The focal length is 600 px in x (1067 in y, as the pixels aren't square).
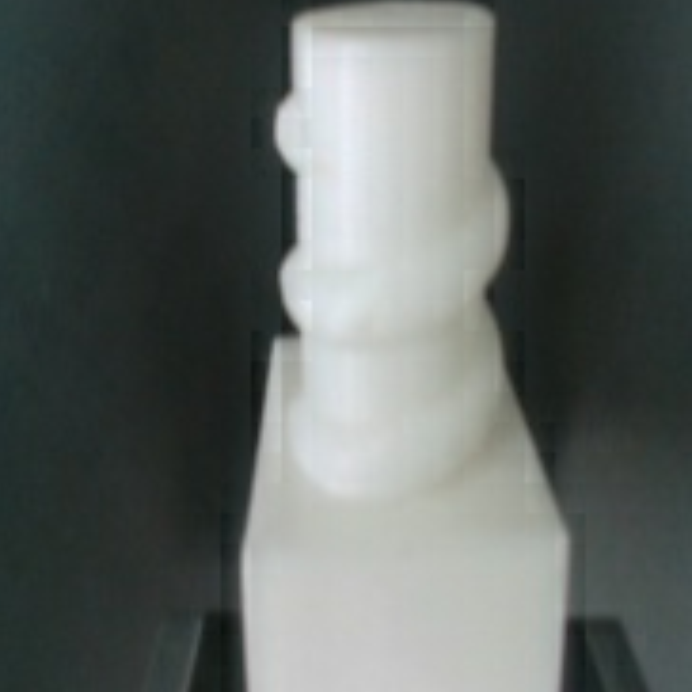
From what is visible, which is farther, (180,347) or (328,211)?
(180,347)

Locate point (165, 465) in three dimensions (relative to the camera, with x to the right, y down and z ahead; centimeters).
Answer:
(-2.6, 1.0, 8.7)

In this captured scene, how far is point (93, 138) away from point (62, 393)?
0.022 metres

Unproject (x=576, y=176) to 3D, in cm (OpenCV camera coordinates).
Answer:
(3.0, -1.2, 7.8)

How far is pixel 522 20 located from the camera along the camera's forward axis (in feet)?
0.244

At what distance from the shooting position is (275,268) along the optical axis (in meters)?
0.081

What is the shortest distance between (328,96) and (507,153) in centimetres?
3.1

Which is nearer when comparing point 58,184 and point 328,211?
point 328,211

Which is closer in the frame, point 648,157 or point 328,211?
point 328,211

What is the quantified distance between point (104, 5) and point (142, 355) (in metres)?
0.026

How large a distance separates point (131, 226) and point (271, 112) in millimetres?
21

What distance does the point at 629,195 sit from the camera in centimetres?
7.9

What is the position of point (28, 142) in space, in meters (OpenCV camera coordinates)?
(-0.041, -0.015, 0.077)

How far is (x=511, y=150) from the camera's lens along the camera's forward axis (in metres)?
0.078

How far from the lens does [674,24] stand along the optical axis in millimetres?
74

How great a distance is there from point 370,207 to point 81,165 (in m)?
0.043

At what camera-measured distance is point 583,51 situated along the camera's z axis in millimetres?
75

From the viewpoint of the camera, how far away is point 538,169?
0.257ft

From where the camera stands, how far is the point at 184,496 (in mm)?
88

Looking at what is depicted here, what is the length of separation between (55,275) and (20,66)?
1.6cm

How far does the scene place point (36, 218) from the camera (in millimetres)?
79
